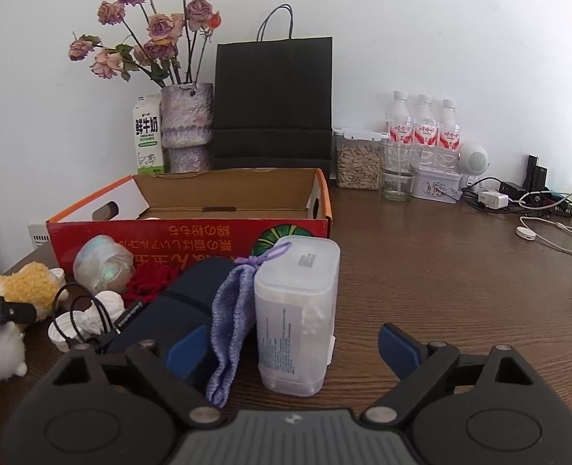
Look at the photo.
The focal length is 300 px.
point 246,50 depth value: 55.7 cm.
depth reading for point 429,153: 61.9 cm.
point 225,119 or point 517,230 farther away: Point 225,119.
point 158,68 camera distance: 57.5 cm.
